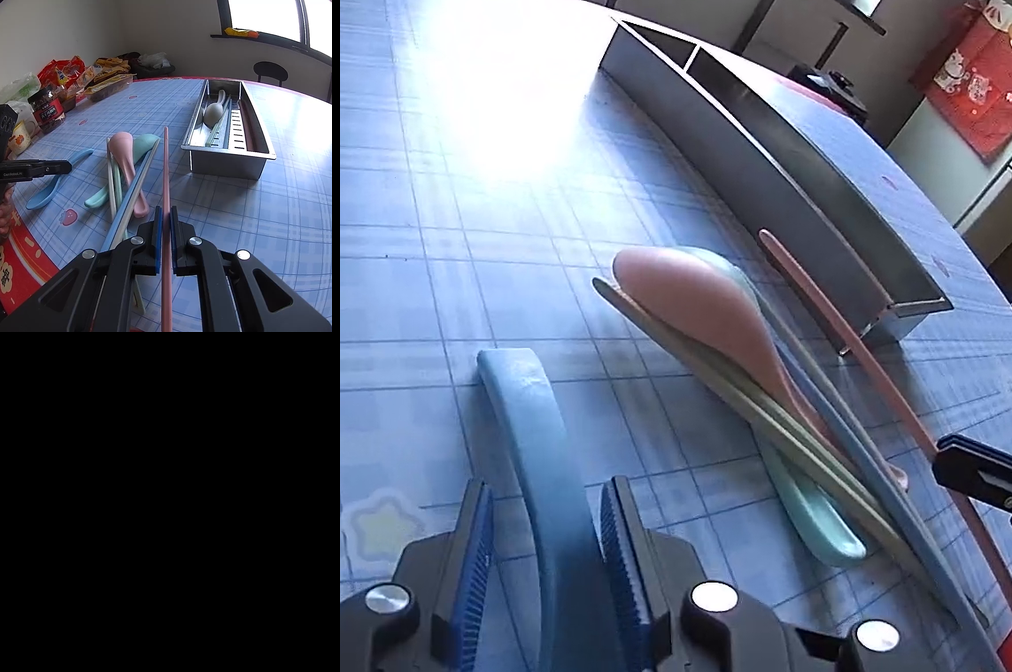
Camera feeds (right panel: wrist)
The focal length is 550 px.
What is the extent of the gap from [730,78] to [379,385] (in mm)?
359

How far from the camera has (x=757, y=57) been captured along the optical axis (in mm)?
1543

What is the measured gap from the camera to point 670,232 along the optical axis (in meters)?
0.25

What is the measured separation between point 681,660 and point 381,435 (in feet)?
0.30

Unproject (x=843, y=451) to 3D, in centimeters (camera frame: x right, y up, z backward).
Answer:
(6.7, -4.3, -20.2)

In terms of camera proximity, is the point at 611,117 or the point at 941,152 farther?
the point at 941,152

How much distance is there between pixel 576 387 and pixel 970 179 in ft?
6.40

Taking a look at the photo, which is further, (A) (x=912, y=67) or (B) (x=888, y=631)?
(A) (x=912, y=67)

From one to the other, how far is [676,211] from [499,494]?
18.0 centimetres

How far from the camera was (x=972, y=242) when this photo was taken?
180.2cm

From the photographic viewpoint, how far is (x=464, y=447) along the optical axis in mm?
131

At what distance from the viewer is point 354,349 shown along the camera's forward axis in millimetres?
129

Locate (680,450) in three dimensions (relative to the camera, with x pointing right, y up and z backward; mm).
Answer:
(2, -36, -170)

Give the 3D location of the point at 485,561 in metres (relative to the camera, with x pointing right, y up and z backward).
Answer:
(-0.036, -0.044, -0.094)

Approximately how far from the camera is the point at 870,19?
1.56 metres

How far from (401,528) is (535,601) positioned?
0.118 feet

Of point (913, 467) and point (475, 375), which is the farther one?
point (913, 467)

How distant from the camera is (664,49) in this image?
0.39 m

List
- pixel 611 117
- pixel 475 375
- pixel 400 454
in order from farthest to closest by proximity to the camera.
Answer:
pixel 611 117
pixel 475 375
pixel 400 454

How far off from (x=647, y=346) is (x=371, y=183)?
0.12m

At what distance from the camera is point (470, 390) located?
0.466 feet

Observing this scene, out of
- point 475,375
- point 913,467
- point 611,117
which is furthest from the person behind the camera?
point 611,117

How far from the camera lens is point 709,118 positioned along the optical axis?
0.989 ft
